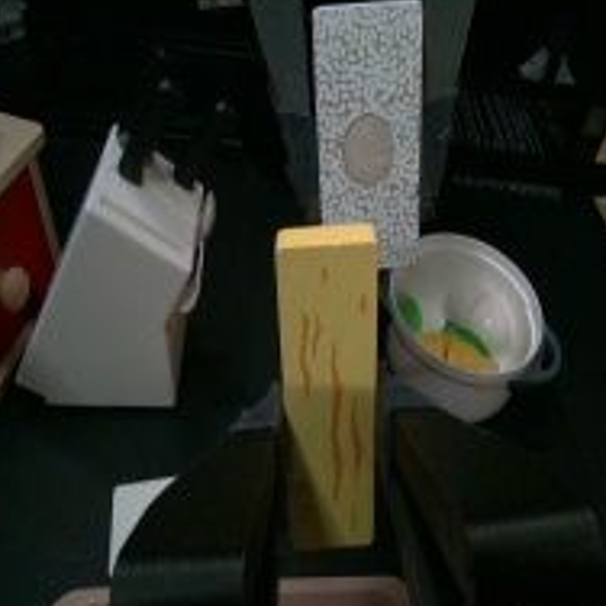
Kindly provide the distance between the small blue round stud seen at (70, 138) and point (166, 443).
I can't answer that: there isn't a small blue round stud in the photo.
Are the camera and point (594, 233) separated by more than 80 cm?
No.
